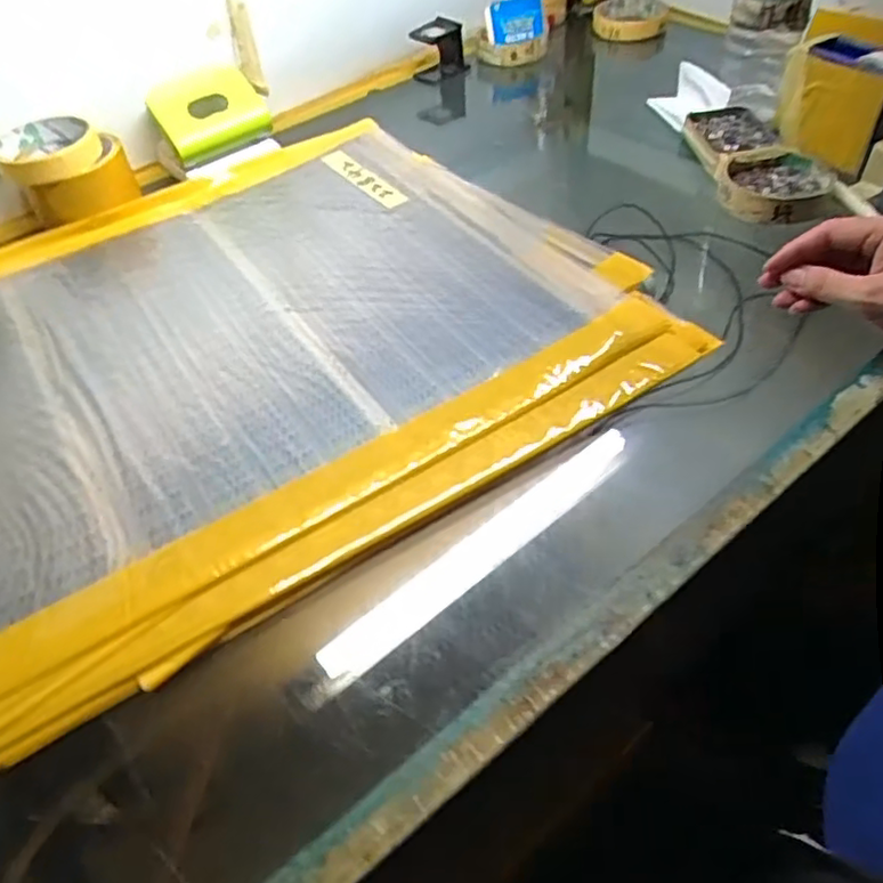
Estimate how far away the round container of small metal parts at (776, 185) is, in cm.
59.0
